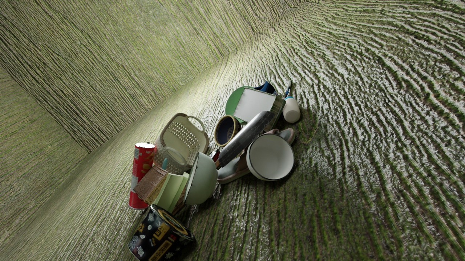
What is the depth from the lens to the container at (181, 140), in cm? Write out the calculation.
Opposite edges: (198, 118), (166, 171)
Physical size parallel to the image plane ≈ 23.3 cm
Size in the image = sqrt((198 - 166)^2 + (171 - 118)^2) = 62 px
Focal length ≈ 330 px
Distance = focal length * physical size / size in the image = 330 * 23.3 / 62 = 124.0 cm
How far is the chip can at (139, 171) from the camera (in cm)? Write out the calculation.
Opposite edges: (145, 142), (138, 209)
Physical size parallel to the image plane ≈ 23.8 cm
Size in the image = sqrt((145 - 138)^2 + (209 - 142)^2) = 67 px
Distance = focal length * physical size / size in the image = 330 * 23.8 / 67 = 117.2 cm
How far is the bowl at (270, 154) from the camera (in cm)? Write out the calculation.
Opposite edges: (269, 133), (269, 181)
Physical size parallel to the image plane ≈ 11.7 cm
Size in the image = 181 - 133 = 48 px
Distance = focal length * physical size / size in the image = 330 * 11.7 / 48 = 80.4 cm
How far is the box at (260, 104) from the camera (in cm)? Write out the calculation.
Opposite edges: (239, 98), (279, 116)
Physical size parallel to the image plane ≈ 14.1 cm
Size in the image = sqrt((279 - 239)^2 + (116 - 98)^2) = 44 px
Distance = focal length * physical size / size in the image = 330 * 14.1 / 44 = 105.8 cm
